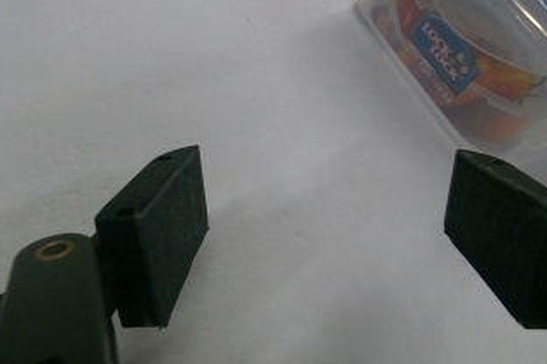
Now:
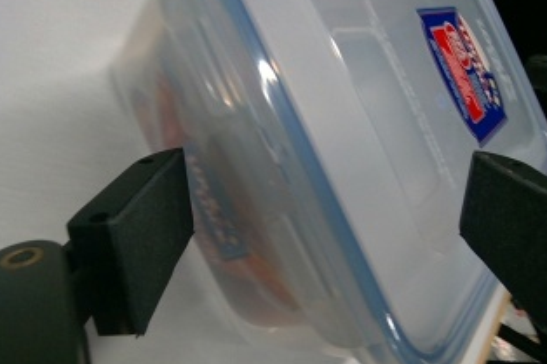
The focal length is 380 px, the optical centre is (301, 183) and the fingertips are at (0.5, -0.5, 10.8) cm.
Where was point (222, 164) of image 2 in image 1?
[455, 8]
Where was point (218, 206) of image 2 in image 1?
[449, 48]
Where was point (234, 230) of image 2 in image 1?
[464, 60]
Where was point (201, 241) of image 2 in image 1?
[434, 91]
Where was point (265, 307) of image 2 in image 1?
[495, 117]
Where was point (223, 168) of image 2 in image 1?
[456, 10]
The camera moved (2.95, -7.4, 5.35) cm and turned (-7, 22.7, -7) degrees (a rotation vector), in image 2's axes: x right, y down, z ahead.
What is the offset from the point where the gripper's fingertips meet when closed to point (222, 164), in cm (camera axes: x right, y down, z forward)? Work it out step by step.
Same point in image 1: (455, 8)
Lens distortion: small
With the camera's turn undone = (455, 8) rotated by (7, -22.7, 7) degrees = (323, -23)
Shift in y = -23 - 164 = -187 px
Pixels from centre = -23 - 183 = -206 px
Depth = (focal length · move down - pixels from centre · move ahead) / shift = (380 · (-7.4) - (-206) · 5.35) / (-187) = (-2812 - (-1102.1)) / (-187) = -1709.9 / (-187) = 9.1 cm
Right of the camera = (x - centre x) · depth / focal length = (222 - 301) · 9.1 / 380 = -1.9 cm
Down from the camera = (y - centre y) · depth / focal length = (164 - 183) · 9.1 / 380 = -0.5 cm
Offset = (right, down, depth) - fingertips = (-1.9, -0.5, 9.1) - (0.5, -0.5, 10.8) = (-2.4, 0.0, -1.7) cm
Between the fingers? maybe
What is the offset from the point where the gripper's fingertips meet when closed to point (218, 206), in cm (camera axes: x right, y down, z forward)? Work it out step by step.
Same point in image 1: (449, 48)
Lens distortion: small
With the camera's turn undone = (449, 48) rotated by (7, -22.7, 7) degrees = (312, 16)
Shift in y = 16 - 206 = -190 px
Pixels from centre = 16 - 183 = -167 px
Depth = (focal length · move down - pixels from centre · move ahead) / shift = (380 · (-7.4) - (-167) · 5.35) / (-190) = (-2812 - (-893.45)) / (-190) = -1918.55 / (-190) = 10.1 cm
Right of the camera = (x - centre x) · depth / focal length = (218 - 301) · 10.1 / 380 = -2.2 cm
Down from the camera = (y - centre y) · depth / focal length = (206 - 183) · 10.1 / 380 = 0.6 cm
Offset = (right, down, depth) - fingertips = (-2.2, 0.6, 10.1) - (0.5, -0.5, 10.8) = (-2.7, 1.1, -0.7) cm
Between the fingers? maybe
